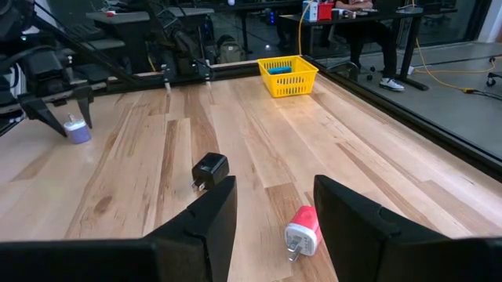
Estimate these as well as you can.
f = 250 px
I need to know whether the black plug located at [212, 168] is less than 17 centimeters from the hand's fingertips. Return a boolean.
false
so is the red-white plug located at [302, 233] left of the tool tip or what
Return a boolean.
false
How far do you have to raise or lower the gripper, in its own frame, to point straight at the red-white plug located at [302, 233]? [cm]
10 centimeters down.
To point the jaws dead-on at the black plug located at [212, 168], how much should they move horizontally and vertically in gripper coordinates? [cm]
6 centimeters left, 9 centimeters down.
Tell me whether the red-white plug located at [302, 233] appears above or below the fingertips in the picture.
Below.
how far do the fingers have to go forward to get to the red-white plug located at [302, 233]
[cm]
8 centimeters.
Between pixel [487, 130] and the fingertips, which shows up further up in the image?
Pixel [487, 130].
